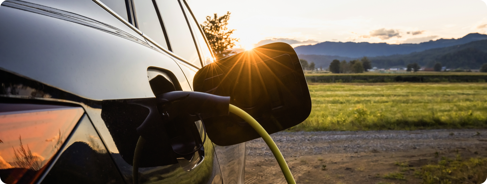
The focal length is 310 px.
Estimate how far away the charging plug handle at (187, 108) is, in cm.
80.7
